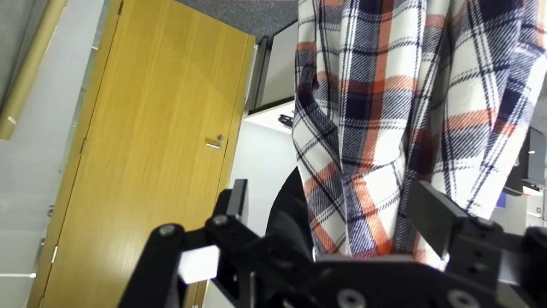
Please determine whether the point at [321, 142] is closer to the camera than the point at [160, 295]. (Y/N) N
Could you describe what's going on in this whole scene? A black gripper reaches in from the bottom of a tilted indoor view, with a crumpled plaid cloth in white, navy and orange hanging just beyond it. Behind it are a closed yellowish wooden door with a metal handle, pale walls and a dark grey speckled surface at the top.
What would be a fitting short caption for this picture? Plaid cloth by a robot gripper
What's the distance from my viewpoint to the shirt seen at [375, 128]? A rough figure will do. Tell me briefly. Looks like 28 centimeters.
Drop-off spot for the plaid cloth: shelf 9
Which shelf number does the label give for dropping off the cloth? Shelf 9
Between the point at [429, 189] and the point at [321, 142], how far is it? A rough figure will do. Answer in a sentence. They're about 22 centimeters apart.
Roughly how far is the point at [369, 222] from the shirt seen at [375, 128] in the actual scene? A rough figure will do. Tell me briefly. Close to 8 centimeters.
